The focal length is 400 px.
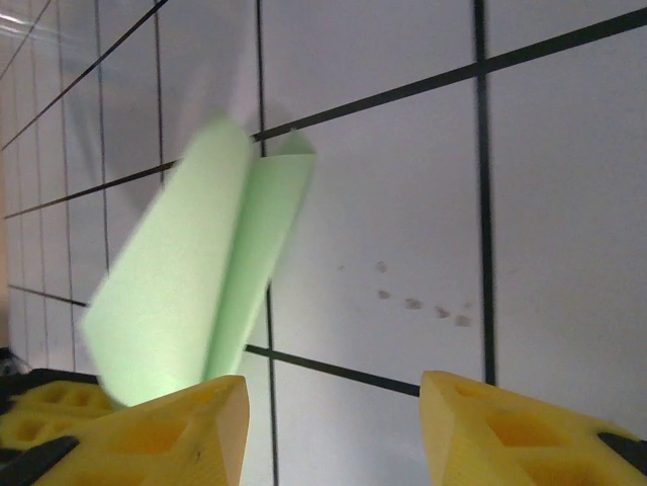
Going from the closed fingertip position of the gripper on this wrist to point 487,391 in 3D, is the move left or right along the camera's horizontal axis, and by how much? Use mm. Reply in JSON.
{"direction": "right", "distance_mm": 30}

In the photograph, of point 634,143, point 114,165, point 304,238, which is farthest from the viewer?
point 114,165

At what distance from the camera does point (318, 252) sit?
162 mm

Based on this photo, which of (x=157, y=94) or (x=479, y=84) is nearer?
(x=479, y=84)

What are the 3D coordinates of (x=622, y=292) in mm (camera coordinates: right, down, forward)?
(72, 11, 95)

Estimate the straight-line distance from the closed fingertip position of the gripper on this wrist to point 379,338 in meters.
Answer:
0.053

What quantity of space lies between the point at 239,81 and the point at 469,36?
0.376 ft

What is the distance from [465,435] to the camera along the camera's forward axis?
0.064 metres

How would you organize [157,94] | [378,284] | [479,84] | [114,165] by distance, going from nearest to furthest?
[479,84]
[378,284]
[157,94]
[114,165]

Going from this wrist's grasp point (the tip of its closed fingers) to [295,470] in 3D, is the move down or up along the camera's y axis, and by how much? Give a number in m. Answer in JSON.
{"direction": "down", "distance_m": 0.065}

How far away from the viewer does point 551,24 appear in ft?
0.338

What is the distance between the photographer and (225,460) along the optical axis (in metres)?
0.077

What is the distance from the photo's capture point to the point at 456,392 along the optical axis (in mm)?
78

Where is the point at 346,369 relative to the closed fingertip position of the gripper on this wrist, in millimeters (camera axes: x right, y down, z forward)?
(7, 13, 61)

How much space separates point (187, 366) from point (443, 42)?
0.151m

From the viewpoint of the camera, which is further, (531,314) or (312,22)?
(312,22)

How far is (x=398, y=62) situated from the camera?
0.134 metres

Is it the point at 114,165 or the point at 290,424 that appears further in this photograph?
the point at 114,165

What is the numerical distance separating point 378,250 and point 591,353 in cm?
6.9

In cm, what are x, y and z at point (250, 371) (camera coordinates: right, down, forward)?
(-3.6, 6.1, 19.6)

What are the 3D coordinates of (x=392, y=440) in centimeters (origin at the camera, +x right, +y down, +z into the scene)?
(2.5, 6.9, 14.1)

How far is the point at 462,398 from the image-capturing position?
0.075 m

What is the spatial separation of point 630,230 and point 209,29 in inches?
8.14

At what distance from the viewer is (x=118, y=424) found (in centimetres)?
6.9

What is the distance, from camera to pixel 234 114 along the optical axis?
0.645ft

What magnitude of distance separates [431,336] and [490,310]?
0.072 feet
